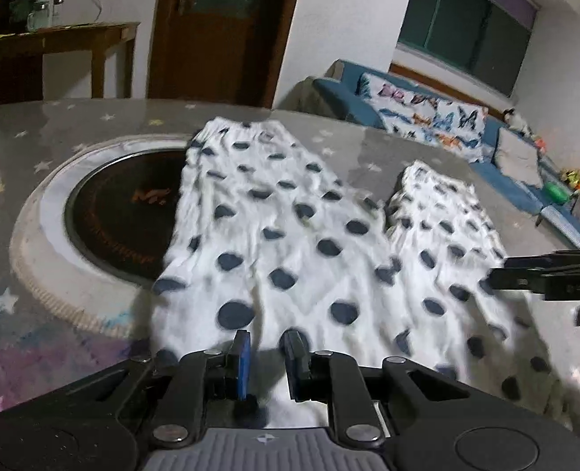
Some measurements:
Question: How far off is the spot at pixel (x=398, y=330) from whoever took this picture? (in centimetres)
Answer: Seen from the camera, the spot at pixel (x=398, y=330) lies at a depth of 21.0 centimetres.

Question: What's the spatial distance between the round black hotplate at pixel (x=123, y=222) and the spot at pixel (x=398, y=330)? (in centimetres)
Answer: The direct distance between the round black hotplate at pixel (x=123, y=222) and the spot at pixel (x=398, y=330) works out to 23.1 centimetres.

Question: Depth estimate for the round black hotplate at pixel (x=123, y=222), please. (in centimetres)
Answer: The range from the camera to the round black hotplate at pixel (x=123, y=222) is 25.2 centimetres.

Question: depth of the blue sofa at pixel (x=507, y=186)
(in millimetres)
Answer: From the viewpoint of this photo, the blue sofa at pixel (x=507, y=186) is 2030 millimetres away.

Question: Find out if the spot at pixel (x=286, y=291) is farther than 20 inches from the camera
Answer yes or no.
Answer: no

